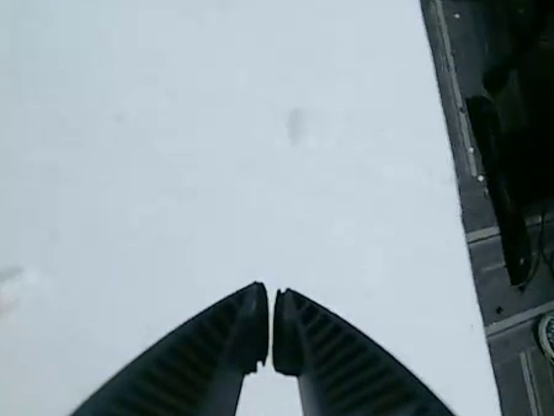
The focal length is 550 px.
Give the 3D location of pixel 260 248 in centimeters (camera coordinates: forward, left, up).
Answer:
(35.0, 1.0, -2.5)

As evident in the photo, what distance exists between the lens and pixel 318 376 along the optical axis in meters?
0.102

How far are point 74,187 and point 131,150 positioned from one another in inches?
1.50

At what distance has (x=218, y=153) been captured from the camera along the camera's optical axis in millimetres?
350

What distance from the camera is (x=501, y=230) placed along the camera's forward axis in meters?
1.566

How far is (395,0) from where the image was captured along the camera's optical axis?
1.389ft

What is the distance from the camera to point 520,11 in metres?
1.719

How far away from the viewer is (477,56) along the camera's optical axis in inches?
63.88

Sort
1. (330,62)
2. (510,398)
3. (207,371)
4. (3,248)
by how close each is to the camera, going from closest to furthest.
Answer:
(207,371) < (3,248) < (330,62) < (510,398)

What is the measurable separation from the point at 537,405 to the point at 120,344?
1.548m

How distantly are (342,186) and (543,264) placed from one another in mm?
1450

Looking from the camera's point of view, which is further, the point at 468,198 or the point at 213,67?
the point at 468,198

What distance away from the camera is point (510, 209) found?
1.590 metres

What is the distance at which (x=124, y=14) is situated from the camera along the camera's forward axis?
1.103ft

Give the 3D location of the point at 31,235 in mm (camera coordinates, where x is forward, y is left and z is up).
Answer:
(296, 126, -15)

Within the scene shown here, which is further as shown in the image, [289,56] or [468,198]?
[468,198]

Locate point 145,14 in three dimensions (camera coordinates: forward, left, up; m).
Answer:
(0.342, 0.078, 0.116)

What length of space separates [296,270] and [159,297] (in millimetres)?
88

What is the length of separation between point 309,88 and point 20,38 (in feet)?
0.585

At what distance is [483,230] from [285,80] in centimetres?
130.2

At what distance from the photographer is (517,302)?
1.552m

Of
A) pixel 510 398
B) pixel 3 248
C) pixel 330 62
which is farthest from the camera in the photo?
pixel 510 398
